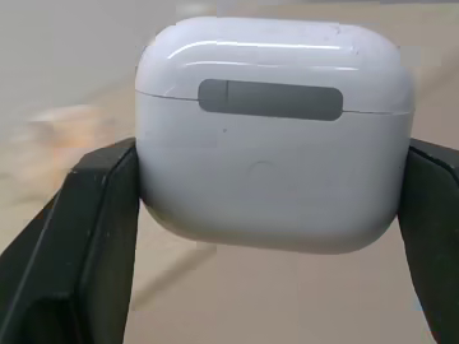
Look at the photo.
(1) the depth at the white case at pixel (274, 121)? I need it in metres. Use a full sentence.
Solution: The camera sees the white case at pixel (274, 121) at a depth of 0.085 metres.
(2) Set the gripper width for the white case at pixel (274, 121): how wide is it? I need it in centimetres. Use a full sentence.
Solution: The width of the white case at pixel (274, 121) is 4.8 centimetres.
